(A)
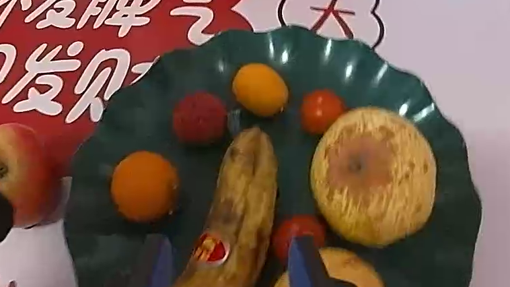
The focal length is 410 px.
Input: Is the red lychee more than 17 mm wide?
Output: yes
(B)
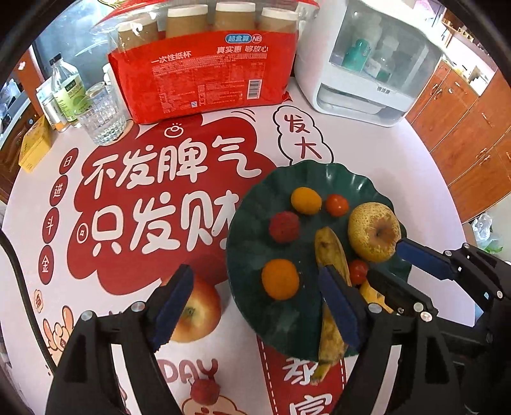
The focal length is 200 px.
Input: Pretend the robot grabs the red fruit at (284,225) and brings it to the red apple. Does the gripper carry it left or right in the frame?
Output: left
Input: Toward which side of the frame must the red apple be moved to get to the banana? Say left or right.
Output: right
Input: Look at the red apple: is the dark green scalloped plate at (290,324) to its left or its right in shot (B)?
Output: right
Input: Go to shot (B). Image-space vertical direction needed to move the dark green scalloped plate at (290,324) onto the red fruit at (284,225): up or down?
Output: up
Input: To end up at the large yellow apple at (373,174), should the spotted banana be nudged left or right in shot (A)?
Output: right
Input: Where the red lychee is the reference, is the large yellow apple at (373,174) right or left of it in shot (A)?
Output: right
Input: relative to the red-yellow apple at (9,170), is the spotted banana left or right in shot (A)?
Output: right
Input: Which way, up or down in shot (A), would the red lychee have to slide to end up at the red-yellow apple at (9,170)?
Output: down
